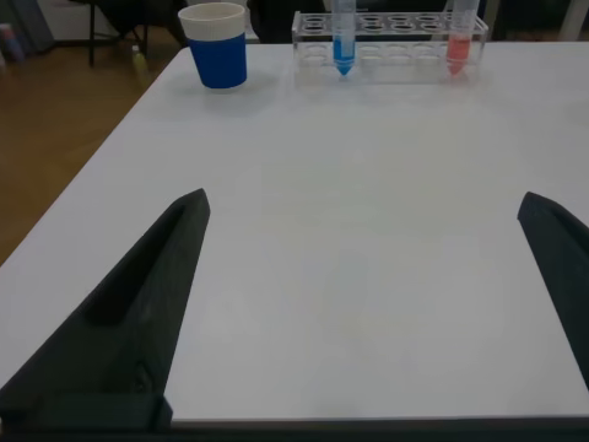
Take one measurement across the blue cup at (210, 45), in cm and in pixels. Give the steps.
Real span ≈ 6.2 cm
Edges: (190, 46), (244, 45)
Span in pixels = sqrt((244 - 190)^2 + (46 - 45)^2) = 54 px
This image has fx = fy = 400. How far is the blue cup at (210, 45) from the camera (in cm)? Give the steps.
Depth = focal length * real span / span in pixels = 400 * 6.2 / 54 = 45.9 cm
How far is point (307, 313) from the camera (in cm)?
26.2
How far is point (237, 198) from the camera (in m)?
0.349
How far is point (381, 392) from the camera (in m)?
0.224
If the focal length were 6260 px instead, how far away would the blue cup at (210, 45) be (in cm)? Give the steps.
Depth = focal length * real span / span in pixels = 6260 * 6.2 / 54 = 718.7 cm
